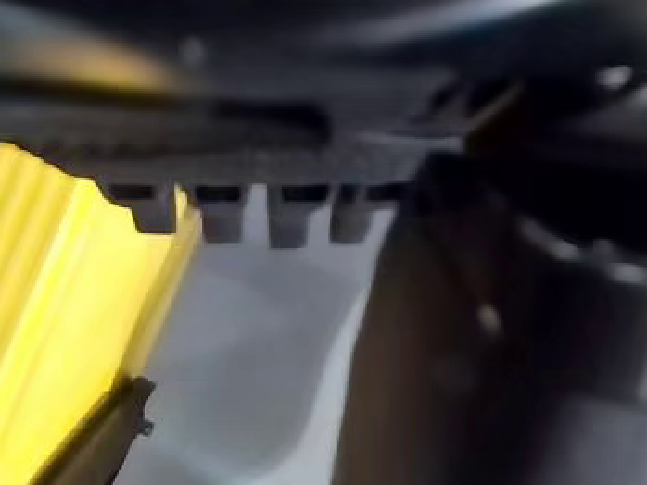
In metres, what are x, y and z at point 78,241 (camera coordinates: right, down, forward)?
(-0.129, 0.000, 0.282)

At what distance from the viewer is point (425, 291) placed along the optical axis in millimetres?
58

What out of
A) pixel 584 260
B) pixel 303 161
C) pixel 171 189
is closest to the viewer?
pixel 584 260

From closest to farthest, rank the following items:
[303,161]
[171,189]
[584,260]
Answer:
[584,260], [303,161], [171,189]

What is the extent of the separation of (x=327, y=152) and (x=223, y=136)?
0.046ft

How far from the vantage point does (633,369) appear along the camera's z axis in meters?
0.046

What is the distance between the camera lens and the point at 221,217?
0.368 feet

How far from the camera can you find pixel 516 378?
0.049 metres

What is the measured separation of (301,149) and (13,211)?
0.790ft

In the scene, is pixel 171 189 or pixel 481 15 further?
pixel 171 189

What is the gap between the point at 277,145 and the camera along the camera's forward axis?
67 millimetres

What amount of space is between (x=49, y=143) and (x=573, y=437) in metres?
0.063

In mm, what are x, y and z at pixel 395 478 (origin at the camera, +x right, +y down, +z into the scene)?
(8, 26, 59)

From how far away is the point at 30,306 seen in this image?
26.2 centimetres

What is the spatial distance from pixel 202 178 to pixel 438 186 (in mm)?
37

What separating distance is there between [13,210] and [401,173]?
244 mm

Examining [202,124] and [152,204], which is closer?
[202,124]

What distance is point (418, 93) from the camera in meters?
0.055

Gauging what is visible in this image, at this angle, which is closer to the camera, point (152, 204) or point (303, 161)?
point (303, 161)

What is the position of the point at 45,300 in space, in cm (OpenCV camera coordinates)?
(-14.3, 3.0, 27.0)

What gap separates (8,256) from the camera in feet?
0.848

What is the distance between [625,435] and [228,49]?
4.6 cm

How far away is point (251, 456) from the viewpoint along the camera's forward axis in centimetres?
100.8
